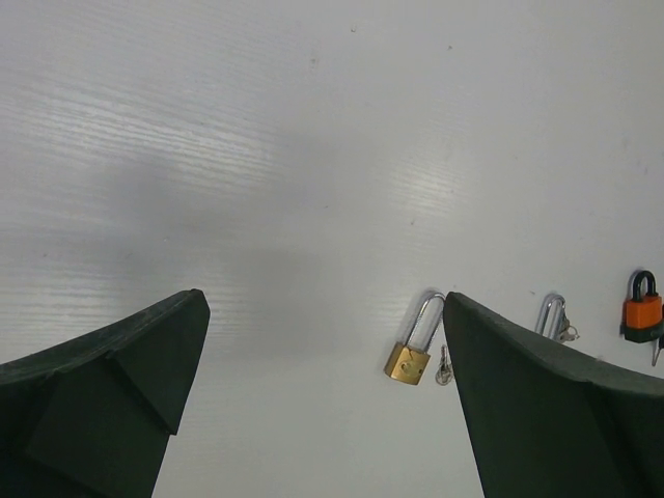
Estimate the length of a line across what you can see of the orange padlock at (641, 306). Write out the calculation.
Physical size ≈ 7.6 cm
Edges: (641, 270), (641, 342)
Size in the image = 342 - 270 = 72 px
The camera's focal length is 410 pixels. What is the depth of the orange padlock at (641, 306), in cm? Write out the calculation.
Distance from the camera = focal length * physical size / size in the image = 410 * 7.6 / 72 = 43.3 cm
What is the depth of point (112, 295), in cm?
22.5
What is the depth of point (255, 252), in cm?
25.4
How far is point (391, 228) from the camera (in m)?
0.29
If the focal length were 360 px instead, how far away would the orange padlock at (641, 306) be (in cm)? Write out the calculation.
Distance from the camera = focal length * physical size / size in the image = 360 * 7.6 / 72 = 38.0 cm
